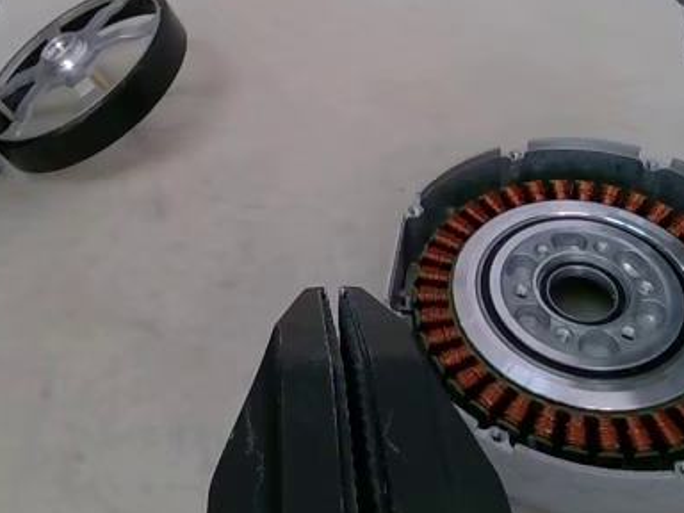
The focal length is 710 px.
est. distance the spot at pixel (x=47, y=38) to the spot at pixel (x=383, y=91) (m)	0.127
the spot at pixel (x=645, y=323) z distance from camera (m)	0.157
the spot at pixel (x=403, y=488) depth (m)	0.067
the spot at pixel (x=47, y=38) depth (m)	0.245
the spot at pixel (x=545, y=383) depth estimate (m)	0.148
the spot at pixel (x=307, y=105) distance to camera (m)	0.245
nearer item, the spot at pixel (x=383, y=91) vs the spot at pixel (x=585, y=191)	spot at pixel (x=585, y=191)
